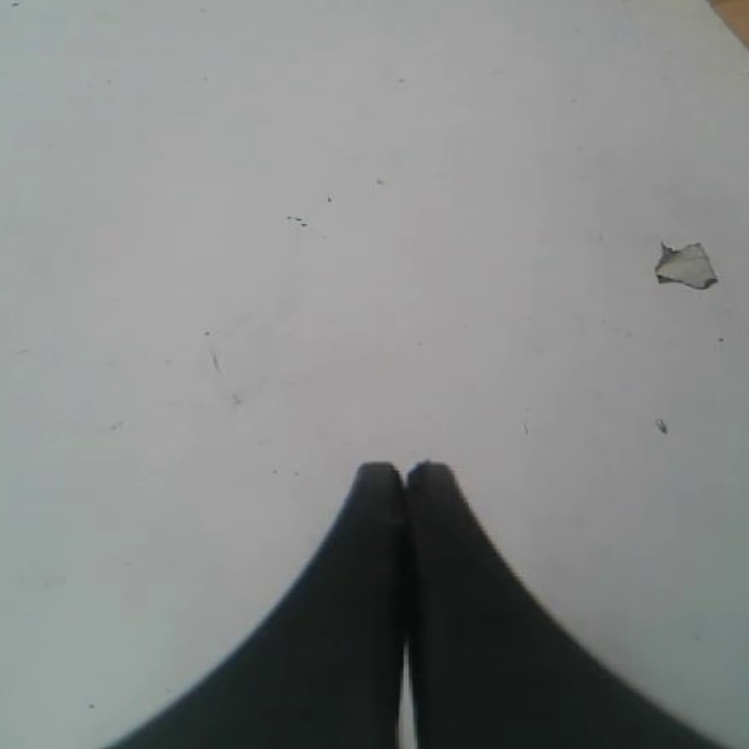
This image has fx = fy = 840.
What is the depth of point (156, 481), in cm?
24.2
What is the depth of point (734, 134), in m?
0.345
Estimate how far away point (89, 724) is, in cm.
20.1
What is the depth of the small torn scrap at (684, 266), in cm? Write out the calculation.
Actual size ≈ 2.0 cm
Endpoints: (655, 266), (712, 266)
Size in pixels = 712 - 655 = 57 px
Depth = focal length × actual size / size in pixels = 840 × 2.0 / 57 = 29.5 cm
